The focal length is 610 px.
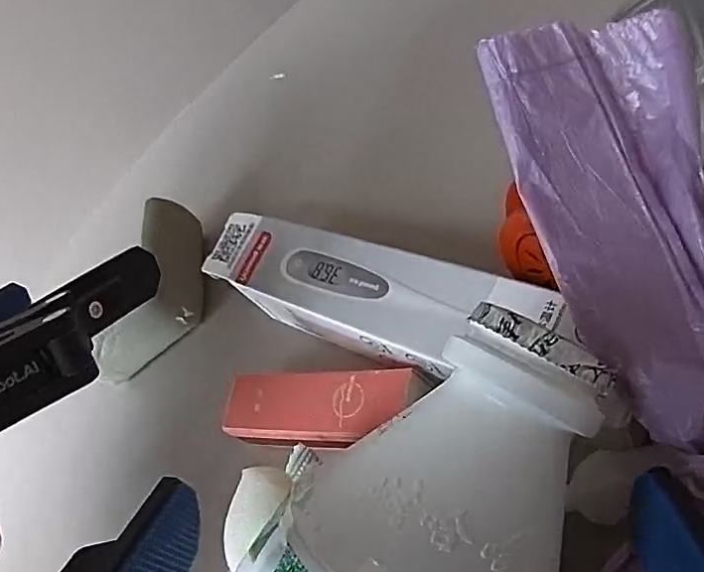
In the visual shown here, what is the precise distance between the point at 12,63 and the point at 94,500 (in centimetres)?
24.2

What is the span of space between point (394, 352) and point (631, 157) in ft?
0.265

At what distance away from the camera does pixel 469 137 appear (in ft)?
0.713

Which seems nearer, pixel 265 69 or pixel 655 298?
pixel 655 298

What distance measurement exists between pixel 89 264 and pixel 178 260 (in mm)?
123

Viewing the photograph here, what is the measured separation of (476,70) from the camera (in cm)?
23.6

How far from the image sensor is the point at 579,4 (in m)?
0.224

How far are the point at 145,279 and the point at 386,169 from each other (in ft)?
0.327

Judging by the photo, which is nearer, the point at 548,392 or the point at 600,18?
the point at 548,392

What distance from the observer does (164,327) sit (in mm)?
240

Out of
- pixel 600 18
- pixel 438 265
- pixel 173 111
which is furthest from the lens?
pixel 173 111

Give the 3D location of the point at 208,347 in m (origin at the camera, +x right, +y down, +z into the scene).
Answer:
(-0.058, 0.024, 0.238)

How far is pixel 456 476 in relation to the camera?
0.311ft

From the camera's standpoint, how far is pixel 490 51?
0.122 meters

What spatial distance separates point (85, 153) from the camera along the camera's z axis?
1.140 feet

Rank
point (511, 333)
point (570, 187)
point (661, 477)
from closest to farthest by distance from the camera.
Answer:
point (661, 477) < point (570, 187) < point (511, 333)

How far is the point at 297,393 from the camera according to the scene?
17.6cm

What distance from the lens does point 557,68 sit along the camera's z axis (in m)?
0.119

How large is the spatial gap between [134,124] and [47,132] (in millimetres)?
56

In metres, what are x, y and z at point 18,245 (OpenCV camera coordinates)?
(-0.216, -0.028, 0.351)

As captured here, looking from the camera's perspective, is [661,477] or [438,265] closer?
[661,477]

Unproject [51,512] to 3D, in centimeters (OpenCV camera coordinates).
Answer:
(-14.5, 10.4, 24.8)

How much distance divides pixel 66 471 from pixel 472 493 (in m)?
0.231
